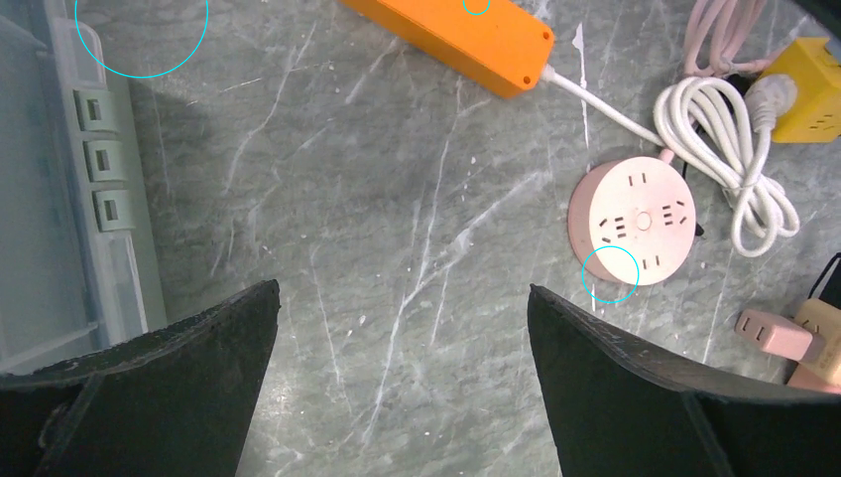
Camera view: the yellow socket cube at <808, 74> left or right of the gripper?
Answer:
Right.
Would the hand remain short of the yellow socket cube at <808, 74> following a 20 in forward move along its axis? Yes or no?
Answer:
No.
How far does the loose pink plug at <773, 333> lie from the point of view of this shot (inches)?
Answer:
Around 13.9 in.
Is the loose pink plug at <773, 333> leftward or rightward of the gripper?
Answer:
Right.
